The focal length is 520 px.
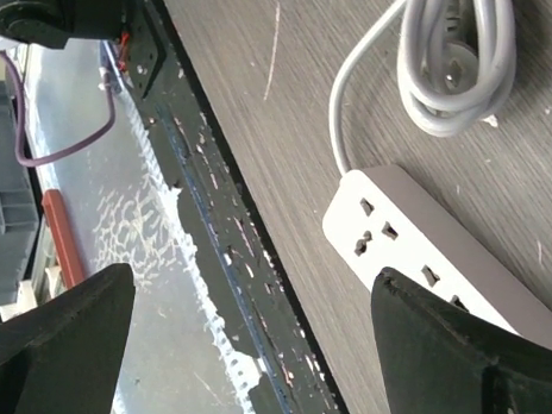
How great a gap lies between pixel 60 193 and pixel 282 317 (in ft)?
2.030

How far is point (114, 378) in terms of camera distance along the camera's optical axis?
0.431ft

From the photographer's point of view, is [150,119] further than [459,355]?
Yes

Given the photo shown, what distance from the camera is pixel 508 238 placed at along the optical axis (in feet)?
0.793

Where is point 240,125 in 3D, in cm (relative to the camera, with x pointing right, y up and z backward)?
(-2.8, 6.5, -41.0)

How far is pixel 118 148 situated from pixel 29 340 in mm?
567

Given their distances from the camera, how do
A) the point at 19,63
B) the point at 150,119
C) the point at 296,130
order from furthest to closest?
1. the point at 19,63
2. the point at 150,119
3. the point at 296,130

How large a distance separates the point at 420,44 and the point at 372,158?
3.86 inches

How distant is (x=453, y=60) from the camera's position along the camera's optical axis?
0.724 feet

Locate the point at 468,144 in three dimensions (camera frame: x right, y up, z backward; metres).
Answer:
(0.093, 0.030, -0.253)

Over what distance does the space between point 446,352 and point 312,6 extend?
11.16 inches

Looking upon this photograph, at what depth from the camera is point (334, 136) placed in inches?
11.92

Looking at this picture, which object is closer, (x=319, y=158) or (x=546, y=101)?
(x=546, y=101)

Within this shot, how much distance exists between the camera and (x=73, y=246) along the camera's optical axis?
2.710 ft

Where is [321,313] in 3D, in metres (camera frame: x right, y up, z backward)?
(0.031, -0.074, -0.356)

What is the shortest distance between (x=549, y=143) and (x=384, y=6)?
11.7 centimetres

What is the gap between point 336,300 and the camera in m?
0.343

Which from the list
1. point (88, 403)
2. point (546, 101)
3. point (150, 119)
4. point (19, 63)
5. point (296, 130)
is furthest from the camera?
point (19, 63)

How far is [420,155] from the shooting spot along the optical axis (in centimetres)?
27.7

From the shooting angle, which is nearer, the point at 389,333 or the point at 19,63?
the point at 389,333

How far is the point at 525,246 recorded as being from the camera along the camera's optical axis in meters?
0.236

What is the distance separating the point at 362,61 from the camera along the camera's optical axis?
30.1 cm

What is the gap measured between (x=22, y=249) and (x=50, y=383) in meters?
1.205
